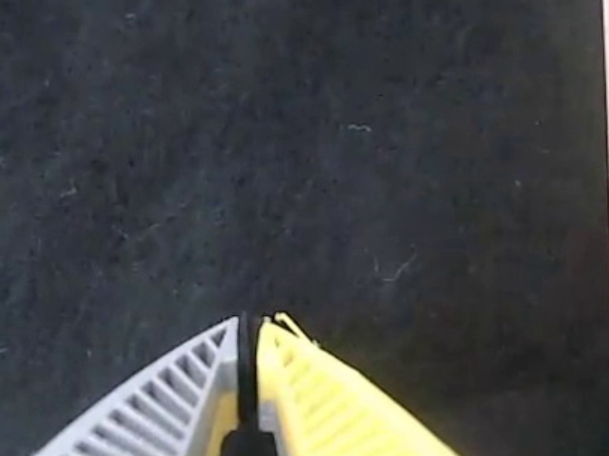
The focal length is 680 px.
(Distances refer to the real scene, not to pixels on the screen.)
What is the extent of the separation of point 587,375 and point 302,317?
2.28 inches

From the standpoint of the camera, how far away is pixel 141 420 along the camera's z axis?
10.0 cm

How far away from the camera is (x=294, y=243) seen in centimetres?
14.0

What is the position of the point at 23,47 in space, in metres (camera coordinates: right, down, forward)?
(-0.059, -0.038, 0.143)

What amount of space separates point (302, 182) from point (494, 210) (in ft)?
0.131

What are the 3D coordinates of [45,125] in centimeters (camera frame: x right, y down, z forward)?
(-5.4, -2.1, 14.1)

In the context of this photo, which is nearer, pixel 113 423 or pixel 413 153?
pixel 113 423

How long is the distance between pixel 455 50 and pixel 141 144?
69 mm

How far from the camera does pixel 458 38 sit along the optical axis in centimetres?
14.5

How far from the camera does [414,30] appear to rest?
145mm

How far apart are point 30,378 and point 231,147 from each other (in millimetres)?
62

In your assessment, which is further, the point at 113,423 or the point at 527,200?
the point at 527,200

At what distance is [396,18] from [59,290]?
0.296ft

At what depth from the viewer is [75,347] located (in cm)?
13.7

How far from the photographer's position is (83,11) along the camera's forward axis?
0.472ft

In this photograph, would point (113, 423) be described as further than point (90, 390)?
No

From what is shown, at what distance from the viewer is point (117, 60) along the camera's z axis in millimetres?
143

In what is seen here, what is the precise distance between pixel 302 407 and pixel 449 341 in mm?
47

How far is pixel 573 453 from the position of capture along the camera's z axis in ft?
0.449

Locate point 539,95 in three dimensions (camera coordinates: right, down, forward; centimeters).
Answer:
(4.9, -2.8, 14.4)

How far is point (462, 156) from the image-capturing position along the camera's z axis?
14.3 centimetres
